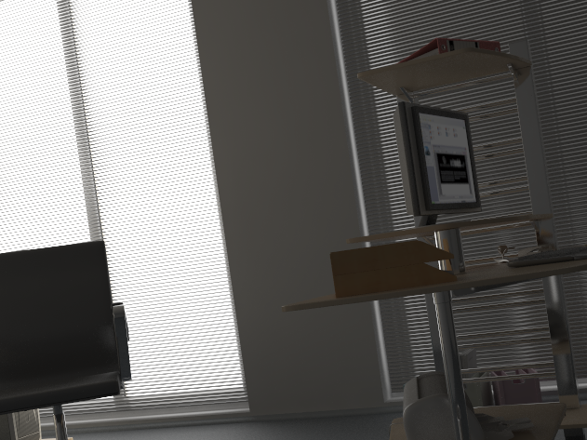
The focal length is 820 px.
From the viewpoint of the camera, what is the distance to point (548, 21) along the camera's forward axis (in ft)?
13.2

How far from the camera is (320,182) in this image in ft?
14.6

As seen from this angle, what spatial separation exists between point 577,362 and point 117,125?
2.94m

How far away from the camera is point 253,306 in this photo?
460 cm

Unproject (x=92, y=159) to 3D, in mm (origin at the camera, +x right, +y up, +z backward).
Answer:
(-1262, 377, -5251)

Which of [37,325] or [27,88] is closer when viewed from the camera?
[37,325]

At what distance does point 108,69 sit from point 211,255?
4.29ft

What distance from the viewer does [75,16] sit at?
5.29 m

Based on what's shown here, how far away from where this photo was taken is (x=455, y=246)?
8.16 feet

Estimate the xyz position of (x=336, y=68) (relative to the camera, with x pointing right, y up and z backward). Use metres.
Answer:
(0.23, 0.80, -4.40)

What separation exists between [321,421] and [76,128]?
7.79 ft

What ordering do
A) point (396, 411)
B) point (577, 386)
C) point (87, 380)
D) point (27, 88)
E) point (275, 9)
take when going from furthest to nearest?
point (27, 88), point (275, 9), point (396, 411), point (577, 386), point (87, 380)

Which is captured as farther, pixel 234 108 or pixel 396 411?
pixel 234 108

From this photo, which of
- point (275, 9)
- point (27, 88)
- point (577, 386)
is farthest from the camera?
point (27, 88)

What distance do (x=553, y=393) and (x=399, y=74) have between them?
1.89 metres

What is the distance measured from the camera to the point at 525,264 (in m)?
2.33

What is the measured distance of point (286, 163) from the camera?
4.52m

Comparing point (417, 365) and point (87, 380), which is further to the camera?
point (417, 365)

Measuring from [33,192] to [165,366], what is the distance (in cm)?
146

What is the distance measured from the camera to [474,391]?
12.3ft

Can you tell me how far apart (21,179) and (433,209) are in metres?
3.55

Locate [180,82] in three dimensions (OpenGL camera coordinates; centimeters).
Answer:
(-66, 79, -485)

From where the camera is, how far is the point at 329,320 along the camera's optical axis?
442 centimetres
